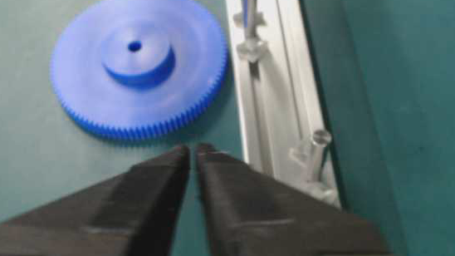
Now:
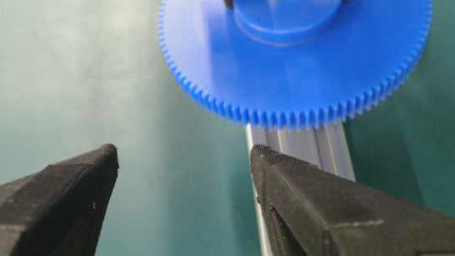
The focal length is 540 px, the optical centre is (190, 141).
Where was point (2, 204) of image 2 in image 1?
on the gripper
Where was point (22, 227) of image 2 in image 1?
on the gripper
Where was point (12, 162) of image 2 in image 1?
out of view
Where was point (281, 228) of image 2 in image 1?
on the gripper
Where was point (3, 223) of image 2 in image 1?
on the gripper
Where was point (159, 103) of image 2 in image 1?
hidden
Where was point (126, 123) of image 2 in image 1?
hidden
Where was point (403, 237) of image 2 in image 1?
on the gripper
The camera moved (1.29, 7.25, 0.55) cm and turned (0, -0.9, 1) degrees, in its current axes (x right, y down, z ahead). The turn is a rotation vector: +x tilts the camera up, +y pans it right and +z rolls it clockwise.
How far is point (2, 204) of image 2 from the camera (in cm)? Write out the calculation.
In image 1: it moves with the camera, so can't triangulate
Depth ≈ 9.8 cm
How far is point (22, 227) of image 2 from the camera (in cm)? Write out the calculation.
In image 1: it moves with the camera, so can't triangulate
Depth ≈ 8.8 cm
